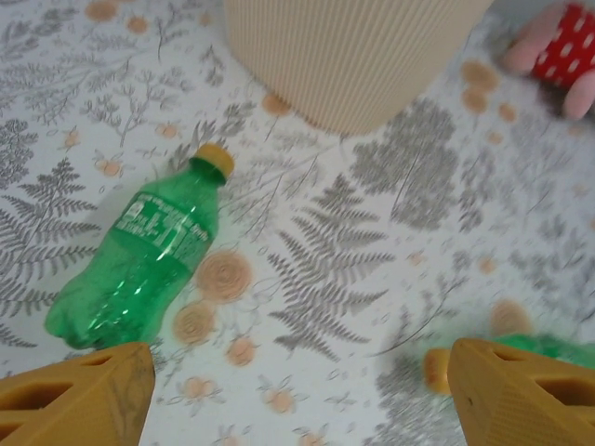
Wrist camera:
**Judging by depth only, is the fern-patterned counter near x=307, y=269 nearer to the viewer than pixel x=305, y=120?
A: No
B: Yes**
B

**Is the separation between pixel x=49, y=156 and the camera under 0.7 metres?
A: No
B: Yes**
B

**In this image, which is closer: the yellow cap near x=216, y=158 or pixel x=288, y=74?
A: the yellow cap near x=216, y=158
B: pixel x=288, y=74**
A

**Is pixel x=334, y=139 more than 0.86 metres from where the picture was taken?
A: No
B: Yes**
A

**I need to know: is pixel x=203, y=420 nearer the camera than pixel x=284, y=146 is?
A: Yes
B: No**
A

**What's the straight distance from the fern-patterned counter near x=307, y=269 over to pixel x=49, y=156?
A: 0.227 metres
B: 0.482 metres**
A

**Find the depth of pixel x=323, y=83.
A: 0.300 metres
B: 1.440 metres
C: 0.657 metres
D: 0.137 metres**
A

